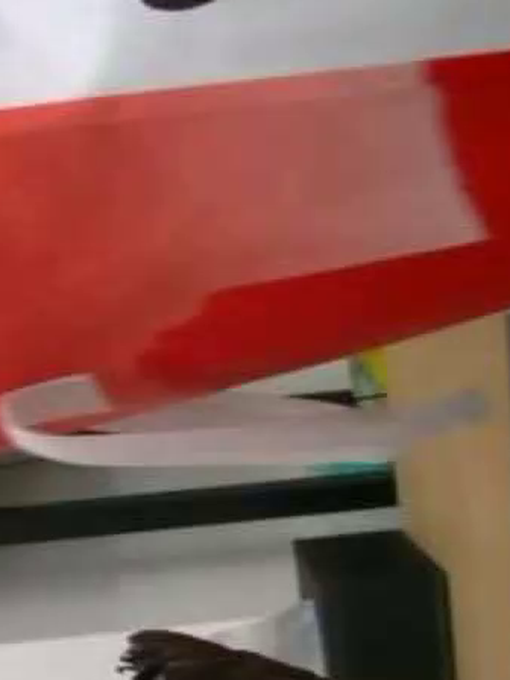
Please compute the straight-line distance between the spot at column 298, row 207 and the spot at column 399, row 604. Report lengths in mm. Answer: 657 mm
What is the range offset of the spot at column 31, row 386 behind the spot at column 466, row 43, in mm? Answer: 63 mm
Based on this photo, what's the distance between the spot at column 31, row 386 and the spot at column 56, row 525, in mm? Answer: 774 mm
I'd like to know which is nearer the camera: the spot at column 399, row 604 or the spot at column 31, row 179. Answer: the spot at column 31, row 179
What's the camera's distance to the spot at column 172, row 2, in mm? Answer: 122 mm
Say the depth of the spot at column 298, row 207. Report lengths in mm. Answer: 172 mm
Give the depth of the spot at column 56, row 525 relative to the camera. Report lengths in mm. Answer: 939 mm
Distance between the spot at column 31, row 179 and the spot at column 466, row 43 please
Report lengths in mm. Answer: 72 mm
